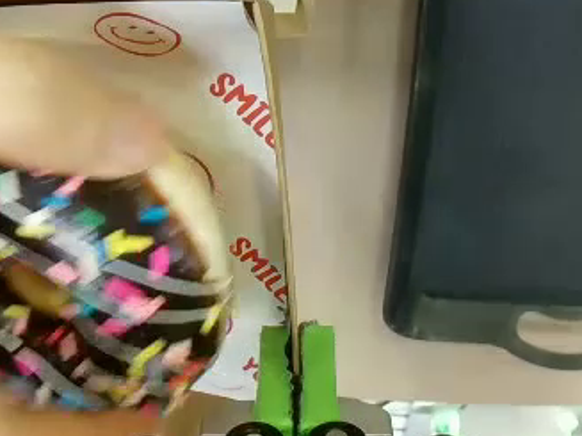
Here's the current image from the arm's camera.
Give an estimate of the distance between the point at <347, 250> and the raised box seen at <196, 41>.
33.0 cm
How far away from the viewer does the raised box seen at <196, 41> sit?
12.1 cm
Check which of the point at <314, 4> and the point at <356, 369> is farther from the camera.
The point at <356, 369>
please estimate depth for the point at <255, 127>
13.0 cm
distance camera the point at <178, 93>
12.8 cm
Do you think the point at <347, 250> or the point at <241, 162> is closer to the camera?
The point at <241, 162>
